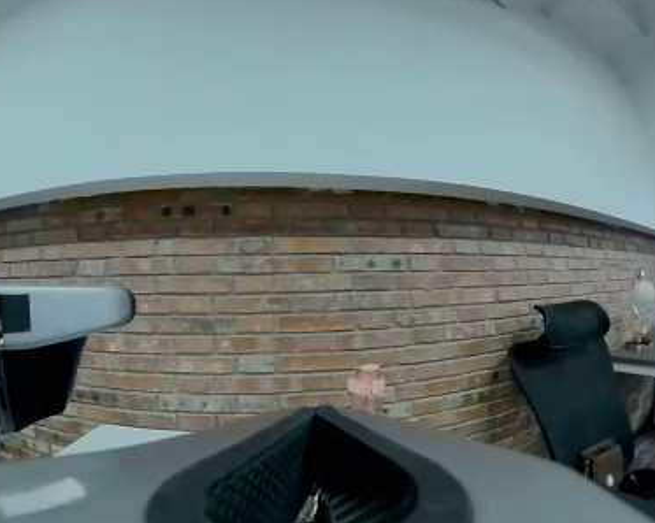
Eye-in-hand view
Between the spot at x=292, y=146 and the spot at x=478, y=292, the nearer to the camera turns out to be the spot at x=292, y=146.
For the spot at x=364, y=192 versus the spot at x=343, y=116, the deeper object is the spot at x=364, y=192.
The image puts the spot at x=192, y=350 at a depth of 704 mm.
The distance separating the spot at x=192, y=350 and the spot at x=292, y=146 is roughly 657 mm.
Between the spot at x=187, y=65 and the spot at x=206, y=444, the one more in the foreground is the spot at x=206, y=444.
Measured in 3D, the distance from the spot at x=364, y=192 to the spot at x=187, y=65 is 738 mm.
